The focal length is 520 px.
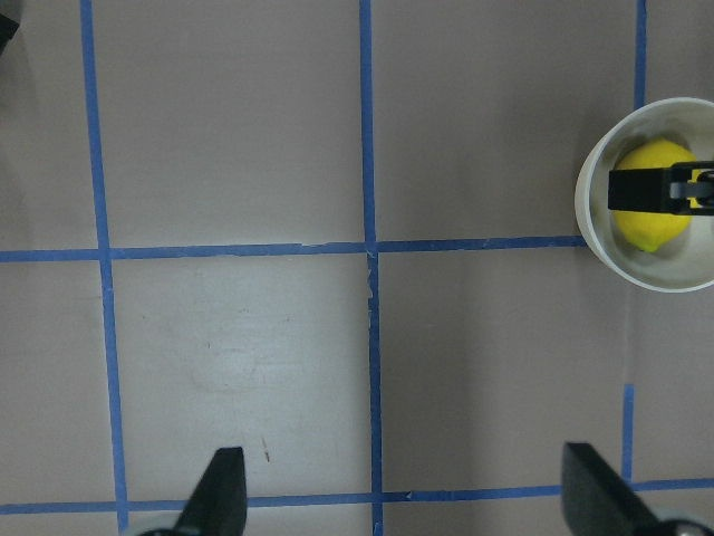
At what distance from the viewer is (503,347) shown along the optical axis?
48.0 cm

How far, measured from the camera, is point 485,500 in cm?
49.5

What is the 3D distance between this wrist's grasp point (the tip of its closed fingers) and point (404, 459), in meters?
0.352

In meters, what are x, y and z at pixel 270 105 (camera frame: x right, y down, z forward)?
(-0.080, -0.141, 0.452)

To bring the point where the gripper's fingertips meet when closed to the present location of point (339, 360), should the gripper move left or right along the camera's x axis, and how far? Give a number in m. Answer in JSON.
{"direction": "left", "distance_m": 0.032}

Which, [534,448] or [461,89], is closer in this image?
[461,89]

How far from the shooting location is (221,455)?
0.454ft

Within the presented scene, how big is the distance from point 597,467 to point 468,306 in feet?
1.146

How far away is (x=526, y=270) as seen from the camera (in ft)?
1.552

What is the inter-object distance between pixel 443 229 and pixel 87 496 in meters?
0.416

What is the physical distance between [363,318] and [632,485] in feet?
1.012

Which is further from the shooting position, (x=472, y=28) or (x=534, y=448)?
(x=534, y=448)

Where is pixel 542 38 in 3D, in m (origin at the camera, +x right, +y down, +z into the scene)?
(0.158, -0.200, 0.452)

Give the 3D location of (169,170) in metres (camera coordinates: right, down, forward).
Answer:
(-0.170, -0.085, 0.455)

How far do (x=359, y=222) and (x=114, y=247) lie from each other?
22.0 centimetres

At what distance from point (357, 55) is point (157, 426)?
15.02 inches

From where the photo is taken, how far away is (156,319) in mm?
469

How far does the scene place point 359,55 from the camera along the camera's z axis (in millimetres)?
449

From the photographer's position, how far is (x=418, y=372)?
480mm

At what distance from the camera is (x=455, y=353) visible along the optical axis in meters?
0.479

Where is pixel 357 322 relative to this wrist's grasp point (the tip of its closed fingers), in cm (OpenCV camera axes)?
(-1.6, -0.8, 31.3)

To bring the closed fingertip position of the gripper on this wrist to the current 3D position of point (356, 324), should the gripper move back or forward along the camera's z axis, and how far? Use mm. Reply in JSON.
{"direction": "forward", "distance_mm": 314}

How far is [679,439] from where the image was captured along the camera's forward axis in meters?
0.494

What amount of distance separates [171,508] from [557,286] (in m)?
0.418
